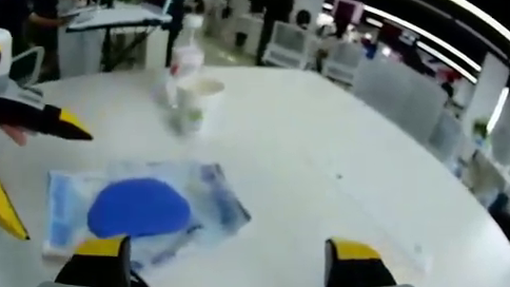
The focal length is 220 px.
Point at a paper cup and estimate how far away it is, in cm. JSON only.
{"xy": [198, 95], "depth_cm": 30.8}
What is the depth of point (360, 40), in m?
2.80
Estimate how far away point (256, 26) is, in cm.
412.1
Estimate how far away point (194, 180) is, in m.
0.27
